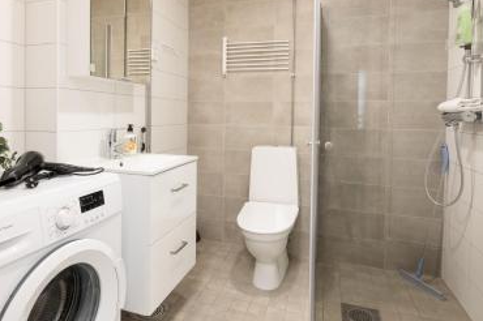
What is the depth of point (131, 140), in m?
1.854
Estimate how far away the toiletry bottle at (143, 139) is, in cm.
205.8
